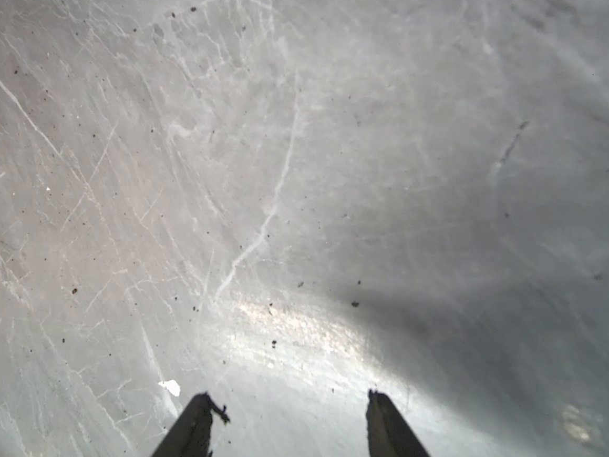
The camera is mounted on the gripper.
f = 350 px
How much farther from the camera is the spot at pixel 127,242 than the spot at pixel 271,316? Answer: 3.0 cm.
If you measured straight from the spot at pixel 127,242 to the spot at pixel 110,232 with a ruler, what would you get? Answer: 1.4 cm.
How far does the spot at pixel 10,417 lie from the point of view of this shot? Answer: 23.9 cm.
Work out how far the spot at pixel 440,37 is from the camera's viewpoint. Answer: 11.0 cm.
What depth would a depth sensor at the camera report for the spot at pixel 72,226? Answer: 19.2 cm.
